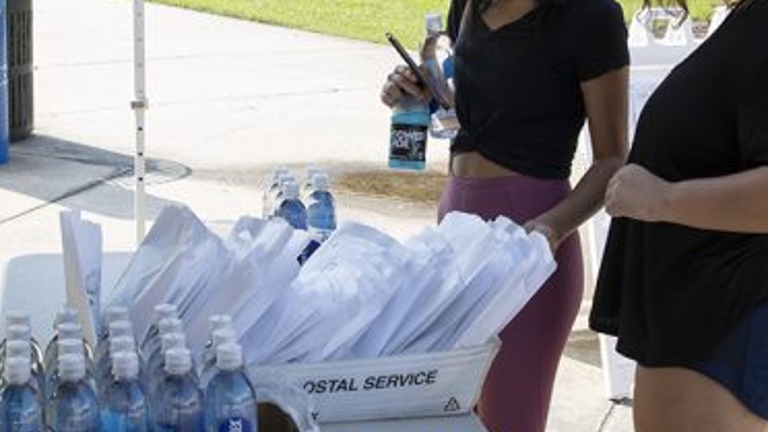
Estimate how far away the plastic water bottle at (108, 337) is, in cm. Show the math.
Endpoints: (116, 304), (102, 373)
Real span ≈ 11.9 cm
Span in pixels = √((116 − 102)² + (373 − 304)²) = 70 px
Focal length ≈ 1250 px
Distance from the camera = focal length × real span ÷ span in pixels = 1250 × 11.9 ÷ 70 = 212.5 cm
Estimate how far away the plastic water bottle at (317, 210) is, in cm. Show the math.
Endpoints: (309, 171), (305, 262)
Real span ≈ 21.7 cm
Span in pixels = √((309 − 305)² + (262 − 171)²) = 91 px
Distance from the camera = focal length × real span ÷ span in pixels = 1250 × 21.7 ÷ 91 = 298.1 cm
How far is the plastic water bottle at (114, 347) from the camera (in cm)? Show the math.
Endpoints: (114, 312), (114, 370)
Real span ≈ 9.3 cm
Span in pixels = 370 − 312 = 58 px
Distance from the camera = focal length × real span ÷ span in pixels = 1250 × 9.3 ÷ 58 = 200.4 cm
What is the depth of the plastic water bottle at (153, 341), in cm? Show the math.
Endpoints: (172, 304), (151, 367)
Real span ≈ 11.2 cm
Span in pixels = √((172 − 151)² + (367 − 304)²) = 66 px
Distance from the camera = focal length × real span ÷ span in pixels = 1250 × 11.2 ÷ 66 = 212.1 cm
